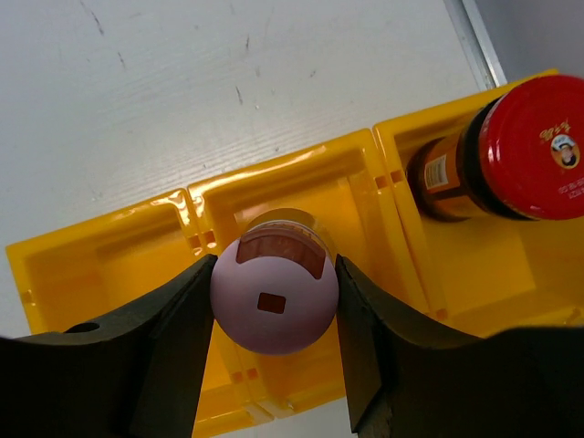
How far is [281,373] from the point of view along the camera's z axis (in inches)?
10.33

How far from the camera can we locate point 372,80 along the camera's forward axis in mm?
296

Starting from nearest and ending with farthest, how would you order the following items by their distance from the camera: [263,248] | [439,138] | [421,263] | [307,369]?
[263,248], [421,263], [439,138], [307,369]

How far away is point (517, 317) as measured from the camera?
0.262m

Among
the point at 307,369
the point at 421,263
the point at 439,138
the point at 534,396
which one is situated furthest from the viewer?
the point at 307,369

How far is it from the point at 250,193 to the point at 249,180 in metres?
0.036

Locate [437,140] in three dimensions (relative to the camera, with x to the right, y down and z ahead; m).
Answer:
(0.098, -0.057, 0.240)

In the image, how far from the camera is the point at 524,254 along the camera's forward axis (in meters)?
0.289

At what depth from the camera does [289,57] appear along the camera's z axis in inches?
11.68

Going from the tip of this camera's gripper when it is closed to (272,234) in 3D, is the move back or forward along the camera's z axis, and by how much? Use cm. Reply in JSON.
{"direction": "back", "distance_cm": 2.3}

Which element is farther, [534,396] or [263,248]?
[263,248]

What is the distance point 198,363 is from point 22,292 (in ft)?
0.571

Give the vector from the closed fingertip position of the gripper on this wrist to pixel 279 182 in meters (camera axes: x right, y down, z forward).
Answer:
(-0.002, -0.045, 0.094)

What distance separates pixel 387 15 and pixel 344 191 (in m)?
0.153

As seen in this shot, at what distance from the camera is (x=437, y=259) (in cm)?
29.0

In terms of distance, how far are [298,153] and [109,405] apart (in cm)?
17.5

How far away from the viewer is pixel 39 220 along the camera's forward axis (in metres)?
0.298

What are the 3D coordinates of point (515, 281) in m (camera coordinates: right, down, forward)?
(0.182, 0.047, 0.289)

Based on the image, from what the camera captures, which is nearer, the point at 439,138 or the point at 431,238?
the point at 439,138

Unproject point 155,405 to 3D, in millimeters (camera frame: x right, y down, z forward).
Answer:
(-31, 41, 80)

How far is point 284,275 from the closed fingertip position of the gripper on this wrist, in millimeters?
29

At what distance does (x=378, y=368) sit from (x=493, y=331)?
0.724ft

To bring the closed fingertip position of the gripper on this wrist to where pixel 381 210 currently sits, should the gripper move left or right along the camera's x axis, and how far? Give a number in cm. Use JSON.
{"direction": "right", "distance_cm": 6.1}

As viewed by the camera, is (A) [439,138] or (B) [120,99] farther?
(B) [120,99]

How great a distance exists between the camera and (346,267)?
129 mm

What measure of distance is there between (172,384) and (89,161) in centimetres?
26.6

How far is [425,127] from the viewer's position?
219 mm
